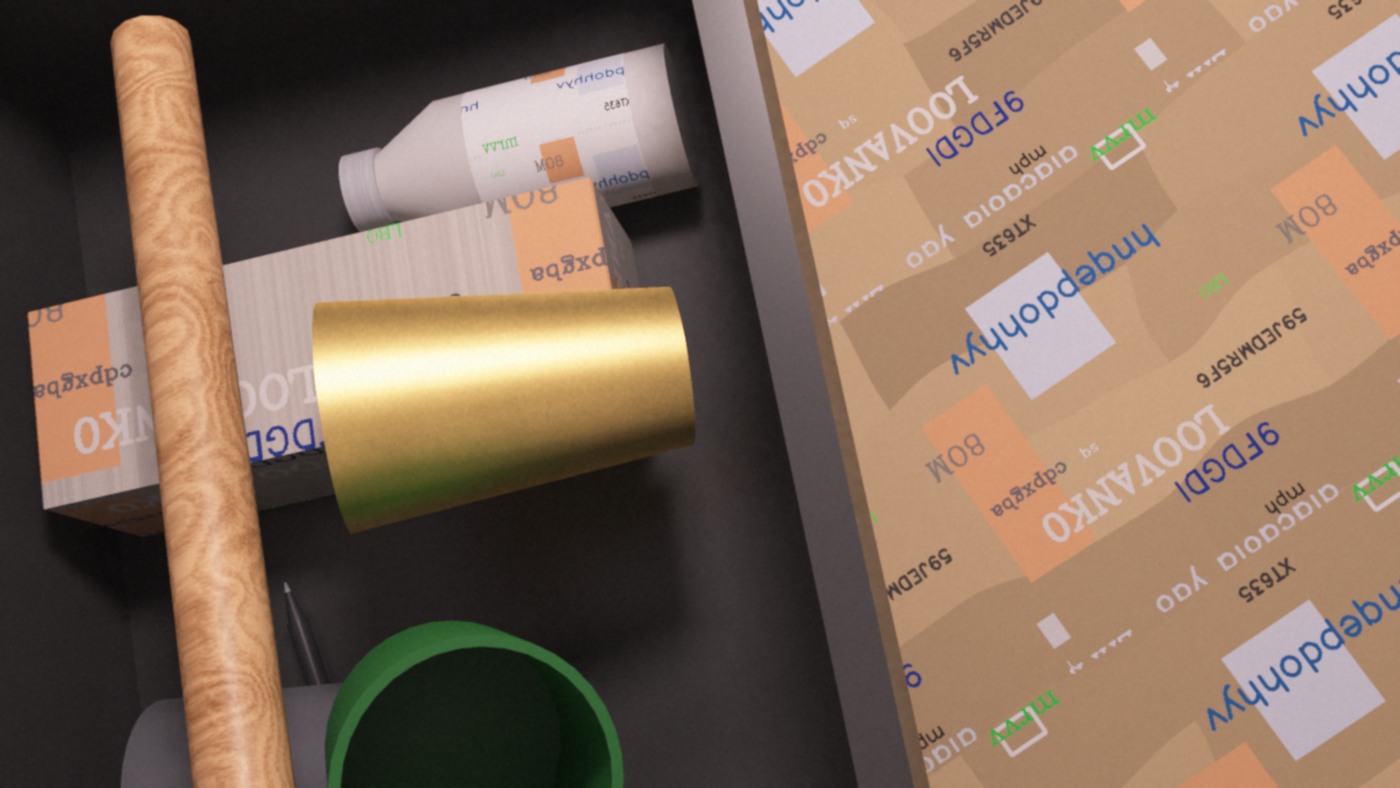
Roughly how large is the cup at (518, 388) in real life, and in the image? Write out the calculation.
True size ≈ 10.8 cm
Endpoints: (321, 419), (688, 363)
Size in pixels = √((688 - 321)² + (419 - 363)²) = 371 px
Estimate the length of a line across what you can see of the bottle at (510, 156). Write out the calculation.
True size ≈ 13.0 cm
Endpoints: (343, 197), (686, 113)
Size in pixels = √((686 - 343)² + (197 - 113)²) = 353 px
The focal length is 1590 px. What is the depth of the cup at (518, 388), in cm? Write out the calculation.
Depth = focal length · true size / size in pixels = 1590 · 10.8 / 371 = 46.3 cm
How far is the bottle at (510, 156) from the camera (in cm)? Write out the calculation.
Depth = focal length · true size / size in pixels = 1590 · 13.0 / 353 = 58.6 cm
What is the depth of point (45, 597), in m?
0.557
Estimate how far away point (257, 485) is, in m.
0.569
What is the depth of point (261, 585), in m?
0.429
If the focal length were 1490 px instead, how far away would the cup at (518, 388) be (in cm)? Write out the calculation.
Depth = focal length · true size / size in pixels = 1490 · 10.8 / 371 = 43.4 cm
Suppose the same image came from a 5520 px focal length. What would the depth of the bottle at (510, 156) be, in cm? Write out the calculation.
Depth = focal length · true size / size in pixels = 5520 · 13.0 / 353 = 203.3 cm
